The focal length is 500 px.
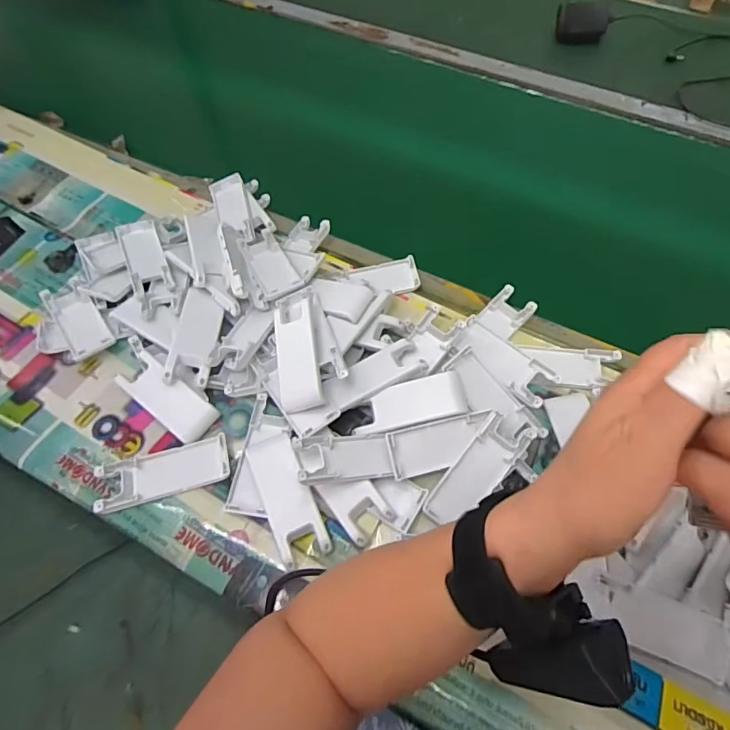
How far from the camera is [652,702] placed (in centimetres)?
36.1

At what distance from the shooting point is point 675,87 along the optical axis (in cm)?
69.4

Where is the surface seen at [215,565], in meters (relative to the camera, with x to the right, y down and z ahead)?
(-0.115, 0.154, 0.412)

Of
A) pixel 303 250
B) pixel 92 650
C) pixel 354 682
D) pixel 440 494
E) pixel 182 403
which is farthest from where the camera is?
pixel 92 650

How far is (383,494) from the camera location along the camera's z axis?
0.43 metres

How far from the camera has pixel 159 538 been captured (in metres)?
0.42

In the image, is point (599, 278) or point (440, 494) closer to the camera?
point (440, 494)

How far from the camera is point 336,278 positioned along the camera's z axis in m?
0.53

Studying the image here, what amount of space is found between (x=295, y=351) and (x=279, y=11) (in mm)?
724

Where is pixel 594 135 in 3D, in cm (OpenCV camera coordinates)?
(33.6, -33.7, 68.8)

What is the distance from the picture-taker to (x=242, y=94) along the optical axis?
915 mm

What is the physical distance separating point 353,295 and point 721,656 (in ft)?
1.29

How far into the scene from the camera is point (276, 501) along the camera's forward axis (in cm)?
41.5

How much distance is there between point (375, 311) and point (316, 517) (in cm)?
19.2

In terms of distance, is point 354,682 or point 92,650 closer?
point 354,682

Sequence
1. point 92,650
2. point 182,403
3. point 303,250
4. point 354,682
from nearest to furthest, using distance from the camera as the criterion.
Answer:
point 354,682 < point 182,403 < point 303,250 < point 92,650

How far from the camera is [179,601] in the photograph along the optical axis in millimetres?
1095

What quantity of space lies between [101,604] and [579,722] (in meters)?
1.03

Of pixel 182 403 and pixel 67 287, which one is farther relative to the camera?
pixel 67 287

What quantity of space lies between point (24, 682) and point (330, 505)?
1.05 metres

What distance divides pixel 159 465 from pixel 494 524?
31.0 cm

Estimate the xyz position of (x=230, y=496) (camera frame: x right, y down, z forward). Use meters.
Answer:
(-0.110, 0.106, 0.432)

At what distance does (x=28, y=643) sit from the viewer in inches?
43.18
